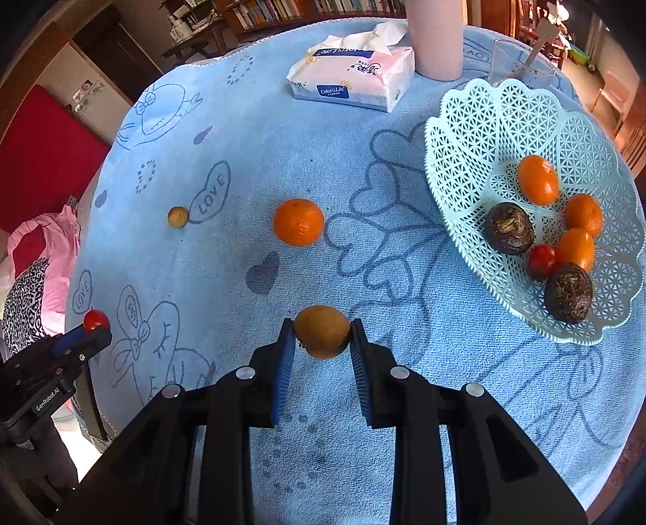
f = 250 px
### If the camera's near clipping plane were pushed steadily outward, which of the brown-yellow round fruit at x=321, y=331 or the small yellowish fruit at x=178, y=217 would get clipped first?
the brown-yellow round fruit

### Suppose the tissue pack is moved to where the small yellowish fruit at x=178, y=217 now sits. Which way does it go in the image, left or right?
left

